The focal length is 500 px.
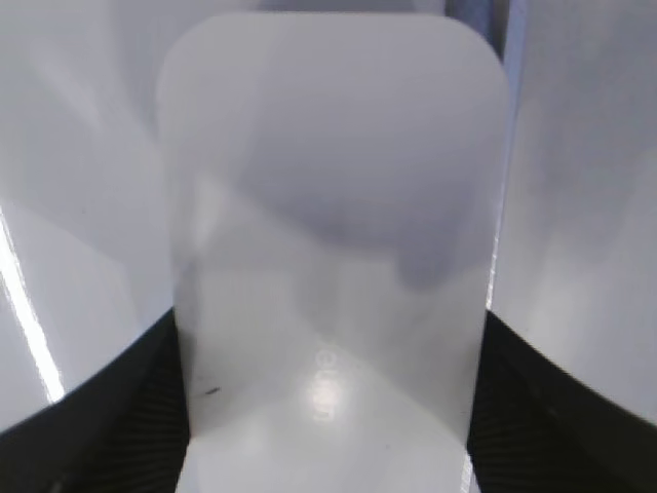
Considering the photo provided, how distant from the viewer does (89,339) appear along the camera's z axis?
15.5 centimetres

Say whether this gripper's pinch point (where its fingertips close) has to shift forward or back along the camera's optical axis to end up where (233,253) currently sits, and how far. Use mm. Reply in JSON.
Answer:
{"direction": "back", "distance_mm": 22}

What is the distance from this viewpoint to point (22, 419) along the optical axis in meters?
0.167

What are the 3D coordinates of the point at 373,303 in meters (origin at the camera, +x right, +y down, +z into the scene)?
(0.009, 0.015, 0.103)

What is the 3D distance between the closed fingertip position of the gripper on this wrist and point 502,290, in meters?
0.065

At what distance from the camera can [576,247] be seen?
15.2 centimetres

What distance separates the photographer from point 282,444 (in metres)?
0.114

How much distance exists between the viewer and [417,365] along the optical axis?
107mm

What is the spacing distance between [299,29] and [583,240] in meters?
0.109

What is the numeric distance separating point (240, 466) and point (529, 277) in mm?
99

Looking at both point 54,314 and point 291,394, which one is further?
point 54,314

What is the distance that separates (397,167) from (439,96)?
0.015 m

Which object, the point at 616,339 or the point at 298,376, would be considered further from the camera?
the point at 616,339

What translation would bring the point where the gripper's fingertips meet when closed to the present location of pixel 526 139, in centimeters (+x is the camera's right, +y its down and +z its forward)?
(5.3, -4.9, 1.4)

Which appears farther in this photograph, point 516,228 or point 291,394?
point 516,228

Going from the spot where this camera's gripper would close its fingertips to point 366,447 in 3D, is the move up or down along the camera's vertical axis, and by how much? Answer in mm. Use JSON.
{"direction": "down", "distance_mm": 24}

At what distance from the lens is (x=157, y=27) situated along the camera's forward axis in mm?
117

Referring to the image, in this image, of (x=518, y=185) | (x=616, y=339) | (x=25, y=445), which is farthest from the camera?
(x=616, y=339)

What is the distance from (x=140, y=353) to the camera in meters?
0.092

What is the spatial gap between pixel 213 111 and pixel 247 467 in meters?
0.079

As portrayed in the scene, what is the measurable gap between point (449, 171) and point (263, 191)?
1.39 inches

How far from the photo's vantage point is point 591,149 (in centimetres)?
13.8

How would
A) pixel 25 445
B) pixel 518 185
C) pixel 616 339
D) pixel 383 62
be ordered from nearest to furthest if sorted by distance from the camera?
pixel 25 445 → pixel 383 62 → pixel 518 185 → pixel 616 339

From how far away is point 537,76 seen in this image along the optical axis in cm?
12.8

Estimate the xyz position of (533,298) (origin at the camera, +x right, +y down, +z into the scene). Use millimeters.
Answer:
(64, 22, 159)

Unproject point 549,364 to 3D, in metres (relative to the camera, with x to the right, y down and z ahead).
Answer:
(0.039, 0.024, 0.090)
